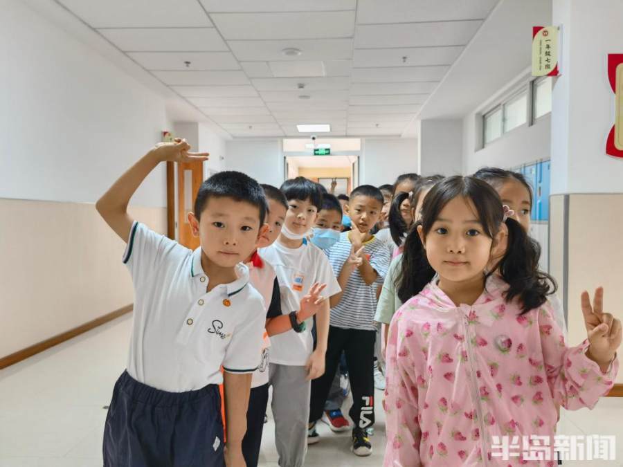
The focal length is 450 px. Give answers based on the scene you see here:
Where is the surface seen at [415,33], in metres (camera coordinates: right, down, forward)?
(0.95, -1.82, 4.11)

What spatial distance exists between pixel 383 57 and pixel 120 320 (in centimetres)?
399

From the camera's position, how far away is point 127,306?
17.6 ft

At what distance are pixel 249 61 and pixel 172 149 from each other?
13.1ft

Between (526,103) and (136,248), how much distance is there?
5.13m

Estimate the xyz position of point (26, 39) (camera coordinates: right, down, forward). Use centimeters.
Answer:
(-222, -152, 353)

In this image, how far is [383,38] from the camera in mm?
4223

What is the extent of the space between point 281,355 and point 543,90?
441cm

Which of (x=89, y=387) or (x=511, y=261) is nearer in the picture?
(x=511, y=261)

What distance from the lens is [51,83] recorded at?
3.86 metres

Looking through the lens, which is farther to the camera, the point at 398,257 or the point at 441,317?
the point at 398,257

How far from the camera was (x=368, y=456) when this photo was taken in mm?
2033

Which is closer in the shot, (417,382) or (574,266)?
(417,382)

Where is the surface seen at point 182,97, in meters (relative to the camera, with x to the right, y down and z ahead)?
(-1.77, -1.87, 6.22)

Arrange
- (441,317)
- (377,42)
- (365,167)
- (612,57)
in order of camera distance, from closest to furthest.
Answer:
(441,317), (612,57), (377,42), (365,167)

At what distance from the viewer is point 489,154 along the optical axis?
20.5 ft

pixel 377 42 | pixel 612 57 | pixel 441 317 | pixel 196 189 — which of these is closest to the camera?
pixel 441 317

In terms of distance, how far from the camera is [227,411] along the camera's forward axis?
1.11 m

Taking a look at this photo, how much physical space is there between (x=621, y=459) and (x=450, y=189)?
1.88m

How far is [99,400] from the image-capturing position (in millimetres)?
2688

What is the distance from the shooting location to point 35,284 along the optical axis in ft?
12.1

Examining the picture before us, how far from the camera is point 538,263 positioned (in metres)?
1.13

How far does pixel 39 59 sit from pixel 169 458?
3810 mm
